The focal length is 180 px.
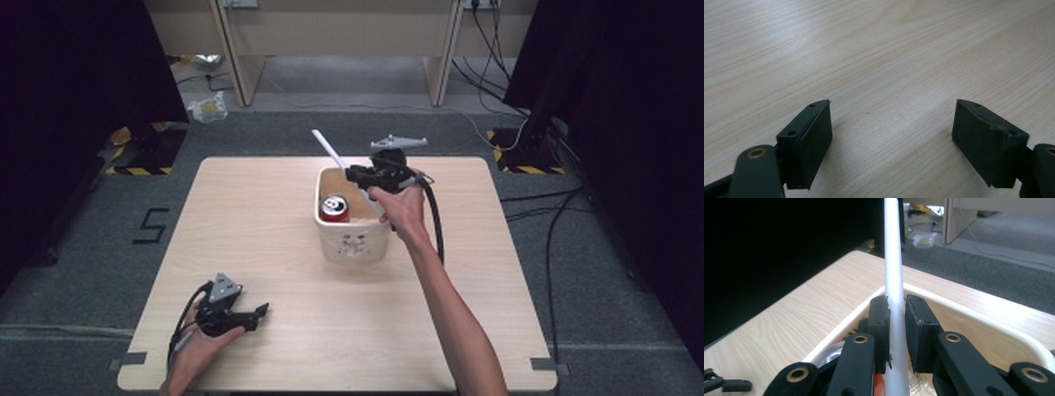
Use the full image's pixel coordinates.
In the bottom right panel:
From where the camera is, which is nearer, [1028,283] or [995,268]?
[1028,283]

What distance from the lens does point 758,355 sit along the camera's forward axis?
1.179 ft

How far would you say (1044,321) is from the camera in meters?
0.30

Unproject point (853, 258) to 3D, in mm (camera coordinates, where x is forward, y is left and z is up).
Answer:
(553, 79, 118)

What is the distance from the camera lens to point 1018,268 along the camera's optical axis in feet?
4.46

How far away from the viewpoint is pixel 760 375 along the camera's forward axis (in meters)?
0.33

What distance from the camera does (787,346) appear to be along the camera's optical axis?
361mm

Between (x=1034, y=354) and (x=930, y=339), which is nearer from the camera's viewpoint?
(x=930, y=339)

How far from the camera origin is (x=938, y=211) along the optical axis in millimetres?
2145

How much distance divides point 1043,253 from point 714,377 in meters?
2.00

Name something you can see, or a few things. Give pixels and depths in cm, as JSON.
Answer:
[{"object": "thin white stick", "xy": [893, 260], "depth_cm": 11.7}, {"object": "cream tub", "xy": [969, 311], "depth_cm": 16.1}]

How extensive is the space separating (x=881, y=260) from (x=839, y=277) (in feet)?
0.42

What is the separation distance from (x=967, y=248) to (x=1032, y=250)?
48.6cm

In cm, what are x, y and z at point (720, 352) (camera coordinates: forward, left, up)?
(38.3, 34.1, -12.0)

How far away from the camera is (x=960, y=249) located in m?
1.66

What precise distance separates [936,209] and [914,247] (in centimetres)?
72.3

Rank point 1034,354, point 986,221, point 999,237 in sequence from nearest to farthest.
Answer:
1. point 1034,354
2. point 999,237
3. point 986,221

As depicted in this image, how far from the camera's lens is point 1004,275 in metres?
1.33
